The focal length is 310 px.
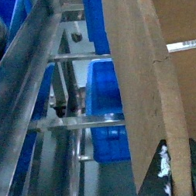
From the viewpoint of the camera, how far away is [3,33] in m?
0.717

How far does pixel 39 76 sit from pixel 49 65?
8.3 centimetres

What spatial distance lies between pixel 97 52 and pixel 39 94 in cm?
15.1

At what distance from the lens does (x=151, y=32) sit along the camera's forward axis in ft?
0.329

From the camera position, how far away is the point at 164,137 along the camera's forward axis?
0.087 meters

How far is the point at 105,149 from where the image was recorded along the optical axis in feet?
2.746

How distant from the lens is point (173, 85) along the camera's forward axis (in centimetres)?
9.0

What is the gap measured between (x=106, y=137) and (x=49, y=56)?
0.927 feet

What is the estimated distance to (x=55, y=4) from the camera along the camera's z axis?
80.9 cm

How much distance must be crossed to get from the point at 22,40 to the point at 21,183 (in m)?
0.283

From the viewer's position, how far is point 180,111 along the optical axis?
0.086 metres

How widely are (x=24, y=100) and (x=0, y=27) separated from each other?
280 mm

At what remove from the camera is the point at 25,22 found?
63.7 centimetres

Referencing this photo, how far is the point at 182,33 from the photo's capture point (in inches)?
13.28

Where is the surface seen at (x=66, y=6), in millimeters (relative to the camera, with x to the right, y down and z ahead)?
(-78, -237, 820)

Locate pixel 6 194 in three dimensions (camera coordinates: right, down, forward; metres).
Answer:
(-0.101, 0.108, 0.380)

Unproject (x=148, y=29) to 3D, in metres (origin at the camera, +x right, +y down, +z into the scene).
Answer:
(0.017, -0.023, 0.101)

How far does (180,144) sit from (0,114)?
40.9 centimetres
